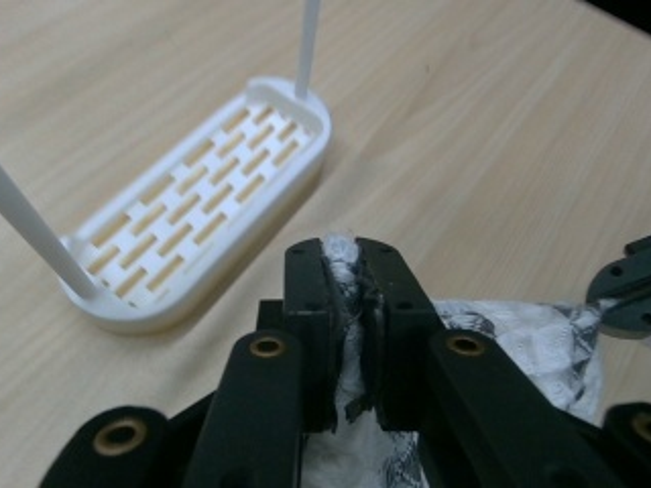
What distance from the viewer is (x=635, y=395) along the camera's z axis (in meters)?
0.227

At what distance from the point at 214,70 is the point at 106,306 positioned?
0.175 metres

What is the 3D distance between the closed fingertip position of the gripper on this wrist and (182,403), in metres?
0.120

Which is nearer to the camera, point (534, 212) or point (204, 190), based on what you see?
point (204, 190)

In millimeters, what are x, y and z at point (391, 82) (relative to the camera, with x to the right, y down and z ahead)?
(45, -111, 303)

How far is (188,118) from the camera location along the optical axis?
0.261 m

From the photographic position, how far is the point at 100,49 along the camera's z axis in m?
0.277

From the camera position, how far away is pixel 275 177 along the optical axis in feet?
0.728

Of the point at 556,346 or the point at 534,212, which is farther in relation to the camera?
the point at 534,212

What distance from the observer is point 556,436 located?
0.051m

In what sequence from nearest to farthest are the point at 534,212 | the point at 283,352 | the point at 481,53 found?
the point at 283,352, the point at 534,212, the point at 481,53

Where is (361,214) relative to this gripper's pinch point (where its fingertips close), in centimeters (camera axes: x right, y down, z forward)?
(1.5, -2.3, 13.7)

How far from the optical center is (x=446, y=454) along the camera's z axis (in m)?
0.065

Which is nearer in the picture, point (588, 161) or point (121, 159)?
point (121, 159)

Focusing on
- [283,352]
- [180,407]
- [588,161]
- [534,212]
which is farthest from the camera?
[588,161]

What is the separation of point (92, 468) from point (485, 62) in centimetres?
35.4

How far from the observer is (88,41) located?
0.278 metres

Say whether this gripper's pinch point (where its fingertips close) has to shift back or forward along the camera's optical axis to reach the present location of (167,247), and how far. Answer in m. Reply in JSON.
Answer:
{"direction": "forward", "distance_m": 0.096}

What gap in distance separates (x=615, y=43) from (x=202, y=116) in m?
0.334

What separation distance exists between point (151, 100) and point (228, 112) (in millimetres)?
55

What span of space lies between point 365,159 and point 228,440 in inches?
9.21

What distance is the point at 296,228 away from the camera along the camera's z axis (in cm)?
23.9

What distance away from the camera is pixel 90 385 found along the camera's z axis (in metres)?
0.186

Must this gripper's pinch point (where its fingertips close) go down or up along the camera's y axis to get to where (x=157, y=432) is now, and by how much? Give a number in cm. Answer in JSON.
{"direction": "down", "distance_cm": 1.7}

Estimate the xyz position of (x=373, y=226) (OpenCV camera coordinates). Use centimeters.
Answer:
(2.6, -1.0, 24.7)

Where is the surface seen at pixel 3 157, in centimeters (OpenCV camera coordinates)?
(-17.7, -4.7, 23.0)

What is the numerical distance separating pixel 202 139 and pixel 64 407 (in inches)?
5.78
